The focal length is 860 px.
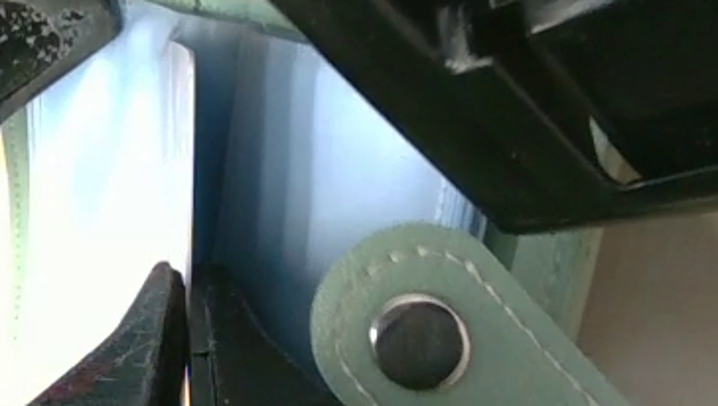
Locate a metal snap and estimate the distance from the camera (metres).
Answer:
(419,343), 0.100 metres

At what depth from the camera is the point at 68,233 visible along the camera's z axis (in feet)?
0.68

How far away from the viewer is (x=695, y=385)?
0.366ft

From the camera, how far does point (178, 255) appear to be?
0.15 m

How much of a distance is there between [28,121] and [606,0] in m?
0.18

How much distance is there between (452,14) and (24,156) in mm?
172

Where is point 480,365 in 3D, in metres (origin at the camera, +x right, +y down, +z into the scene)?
(0.013, 0.018, 0.100)

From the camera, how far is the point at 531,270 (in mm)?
108

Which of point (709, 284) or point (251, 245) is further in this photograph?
point (251, 245)

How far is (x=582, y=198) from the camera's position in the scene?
0.08m

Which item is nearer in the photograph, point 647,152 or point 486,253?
point 647,152

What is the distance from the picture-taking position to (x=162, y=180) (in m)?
0.17

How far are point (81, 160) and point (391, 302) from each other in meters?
0.12

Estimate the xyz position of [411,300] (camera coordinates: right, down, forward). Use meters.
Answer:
(0.005, 0.011, 0.100)

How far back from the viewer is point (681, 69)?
2.76 inches

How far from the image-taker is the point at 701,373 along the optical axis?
11.1cm

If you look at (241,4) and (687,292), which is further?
(241,4)
